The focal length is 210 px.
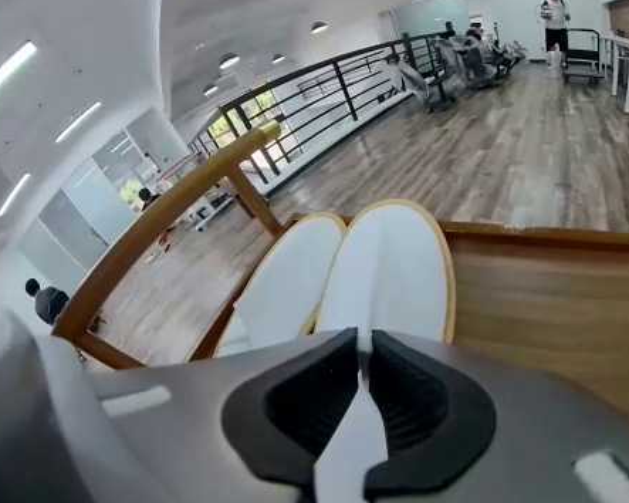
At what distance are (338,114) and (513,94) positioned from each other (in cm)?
243.2

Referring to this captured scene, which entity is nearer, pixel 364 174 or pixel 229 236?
pixel 364 174

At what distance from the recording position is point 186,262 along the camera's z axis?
7.320ft

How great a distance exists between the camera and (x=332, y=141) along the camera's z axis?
2458 mm

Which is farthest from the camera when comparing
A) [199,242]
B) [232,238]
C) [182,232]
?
[182,232]

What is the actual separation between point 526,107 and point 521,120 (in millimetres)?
432

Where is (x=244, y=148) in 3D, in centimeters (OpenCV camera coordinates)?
(-8.9, -12.2, 24.7)

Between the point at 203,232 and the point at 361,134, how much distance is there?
7.443ft

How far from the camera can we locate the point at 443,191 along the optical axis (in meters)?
1.11

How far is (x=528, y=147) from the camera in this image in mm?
933

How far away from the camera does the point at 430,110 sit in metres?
2.02

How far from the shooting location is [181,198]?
0.21 metres

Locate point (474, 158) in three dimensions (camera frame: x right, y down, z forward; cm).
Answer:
(111.8, -65.5, 115.1)

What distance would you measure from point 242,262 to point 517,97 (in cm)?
346.9

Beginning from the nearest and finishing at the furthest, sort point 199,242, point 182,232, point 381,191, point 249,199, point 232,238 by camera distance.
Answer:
point 249,199 → point 381,191 → point 232,238 → point 199,242 → point 182,232

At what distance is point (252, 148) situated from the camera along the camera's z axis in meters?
0.25

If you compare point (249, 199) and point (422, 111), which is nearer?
point (249, 199)

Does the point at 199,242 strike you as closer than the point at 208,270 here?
No

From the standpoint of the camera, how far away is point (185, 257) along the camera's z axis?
7.606 feet

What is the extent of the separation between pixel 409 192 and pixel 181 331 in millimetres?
1883

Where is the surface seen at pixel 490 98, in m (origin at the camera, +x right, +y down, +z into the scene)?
(2.078, -1.874, 1.646)

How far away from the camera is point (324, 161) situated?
2.28 m

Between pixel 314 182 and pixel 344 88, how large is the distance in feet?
5.02
